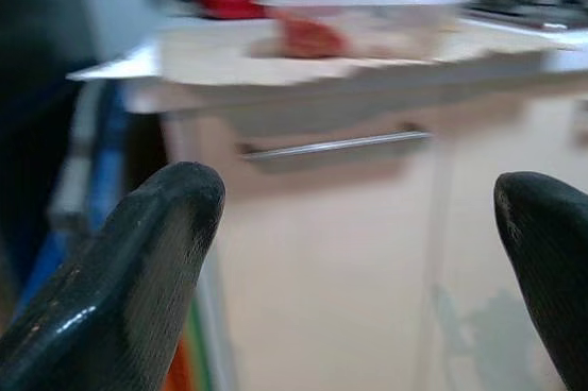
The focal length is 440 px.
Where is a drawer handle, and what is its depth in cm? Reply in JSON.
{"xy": [412, 133], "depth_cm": 48.7}
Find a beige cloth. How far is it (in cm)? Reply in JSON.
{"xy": [235, 54], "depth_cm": 45.9}
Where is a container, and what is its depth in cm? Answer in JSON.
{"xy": [365, 21], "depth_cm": 40.0}
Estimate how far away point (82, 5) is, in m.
0.787
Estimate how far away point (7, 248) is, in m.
0.406
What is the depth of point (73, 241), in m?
0.338
